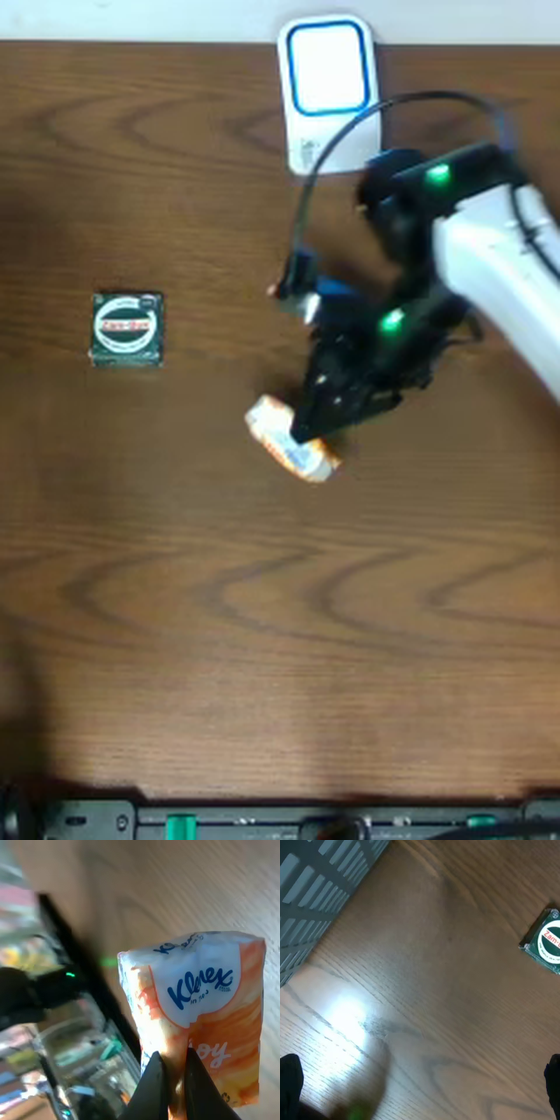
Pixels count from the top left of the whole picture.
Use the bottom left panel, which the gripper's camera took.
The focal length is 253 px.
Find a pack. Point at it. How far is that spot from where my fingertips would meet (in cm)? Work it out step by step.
Where the fingertips would meet: pixel (168, 1071), depth ≈ 9.5 cm
Pack: pixel (204, 1015), depth ≈ 9.1 cm
Forward = object depth − fingertip depth = 9.1 − 9.5 = -0.4 cm
Right of the fingertips ≈ 1.3 cm
Down from the fingertips ≈ -2.2 cm
Distance = √(forward² + right² + down²) = √((-0.4)² + 1.3² + (-2.2)²) = 2.6 cm
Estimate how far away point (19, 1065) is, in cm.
159.2
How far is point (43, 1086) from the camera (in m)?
1.50
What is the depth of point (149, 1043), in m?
0.09
